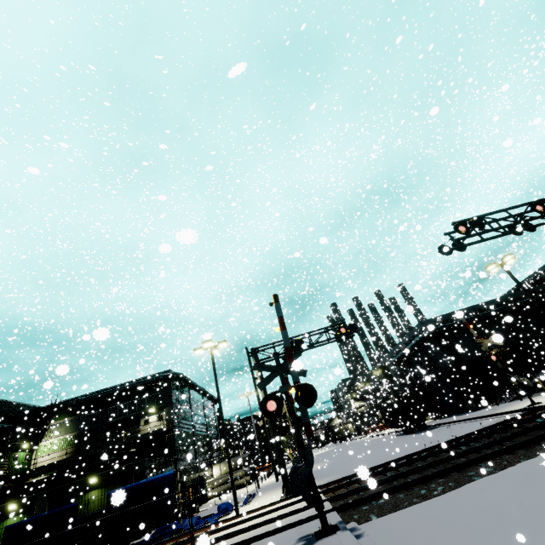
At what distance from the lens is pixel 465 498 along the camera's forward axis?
24.3 feet

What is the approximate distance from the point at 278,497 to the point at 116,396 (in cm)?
2635

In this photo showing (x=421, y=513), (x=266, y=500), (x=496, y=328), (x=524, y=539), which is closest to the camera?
(x=524, y=539)

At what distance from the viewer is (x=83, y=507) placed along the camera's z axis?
22.5 m

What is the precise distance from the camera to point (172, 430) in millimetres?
32062

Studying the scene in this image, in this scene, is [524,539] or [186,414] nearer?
[524,539]

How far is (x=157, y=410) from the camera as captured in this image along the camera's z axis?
30.8 meters

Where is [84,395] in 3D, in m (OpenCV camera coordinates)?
(-24.14, 15.82, 35.03)

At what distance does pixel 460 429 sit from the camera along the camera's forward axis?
2152 cm

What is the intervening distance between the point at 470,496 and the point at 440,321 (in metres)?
31.4

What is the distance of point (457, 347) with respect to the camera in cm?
978

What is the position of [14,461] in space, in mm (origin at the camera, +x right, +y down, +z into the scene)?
(-27683, 20203, 29188)

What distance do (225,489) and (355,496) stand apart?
104 ft

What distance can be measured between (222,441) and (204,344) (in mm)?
6419

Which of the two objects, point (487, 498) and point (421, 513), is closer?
point (487, 498)

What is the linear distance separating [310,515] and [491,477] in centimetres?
608

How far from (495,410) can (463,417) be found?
423 cm

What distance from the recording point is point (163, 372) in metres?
35.8

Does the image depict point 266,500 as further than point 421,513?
Yes

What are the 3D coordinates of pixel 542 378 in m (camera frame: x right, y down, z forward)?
(6.97, 2.74, 7.05)

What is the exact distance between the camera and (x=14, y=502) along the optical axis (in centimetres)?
2297

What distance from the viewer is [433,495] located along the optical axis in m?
8.42

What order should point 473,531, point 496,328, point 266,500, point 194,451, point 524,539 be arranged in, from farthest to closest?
point 194,451
point 496,328
point 266,500
point 473,531
point 524,539
